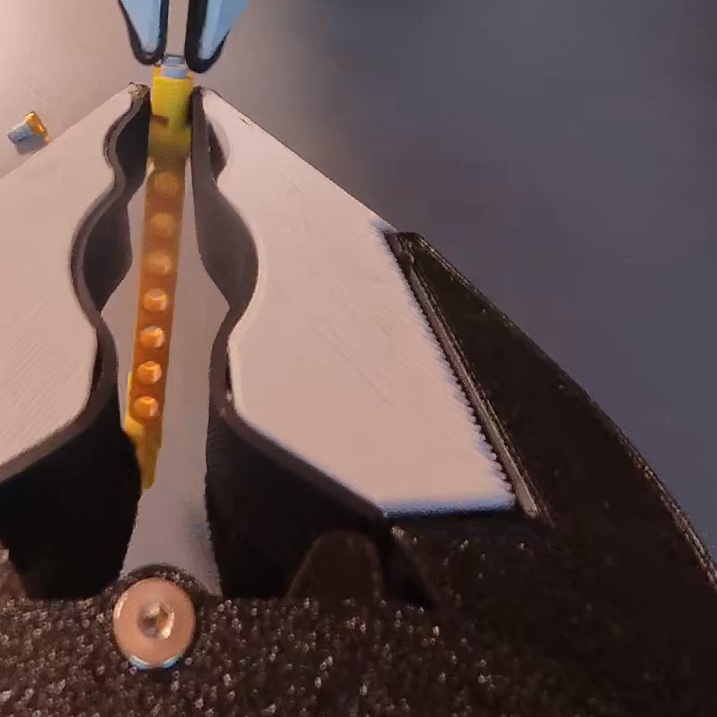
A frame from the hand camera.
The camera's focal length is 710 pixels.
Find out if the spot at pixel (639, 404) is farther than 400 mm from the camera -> Nope.
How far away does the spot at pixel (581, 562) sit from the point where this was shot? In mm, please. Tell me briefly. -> 73 mm or so.
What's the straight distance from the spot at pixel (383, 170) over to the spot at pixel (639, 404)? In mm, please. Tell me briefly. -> They're about 88 mm apart.
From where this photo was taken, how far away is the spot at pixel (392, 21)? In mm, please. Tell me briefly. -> Around 232 mm.
